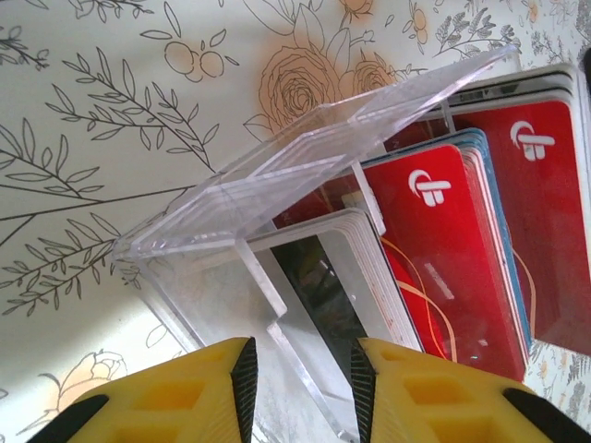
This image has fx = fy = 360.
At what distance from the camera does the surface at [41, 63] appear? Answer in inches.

~3.5 inches

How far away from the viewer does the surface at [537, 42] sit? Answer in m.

~0.269 metres

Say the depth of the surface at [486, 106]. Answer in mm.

~99 millimetres

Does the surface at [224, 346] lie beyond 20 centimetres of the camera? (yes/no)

no

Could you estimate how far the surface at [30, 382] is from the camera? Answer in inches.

~3.6 inches

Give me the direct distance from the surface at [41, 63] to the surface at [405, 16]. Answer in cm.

~15.5 centimetres

